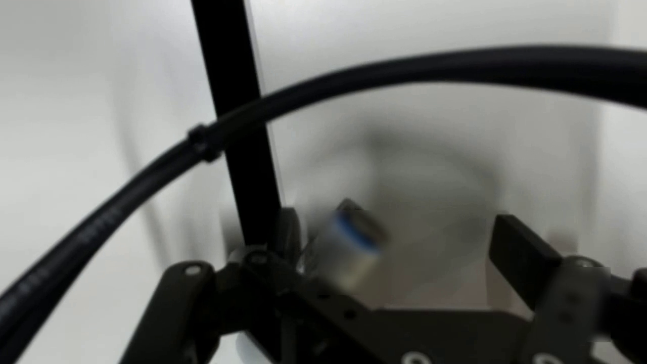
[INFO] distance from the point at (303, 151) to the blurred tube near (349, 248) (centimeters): 4.8
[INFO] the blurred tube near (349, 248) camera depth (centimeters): 16.5
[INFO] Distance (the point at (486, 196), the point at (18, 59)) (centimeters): 19.4
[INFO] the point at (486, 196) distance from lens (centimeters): 16.2
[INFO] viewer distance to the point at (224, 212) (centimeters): 15.9
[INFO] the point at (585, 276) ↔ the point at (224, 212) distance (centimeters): 13.0
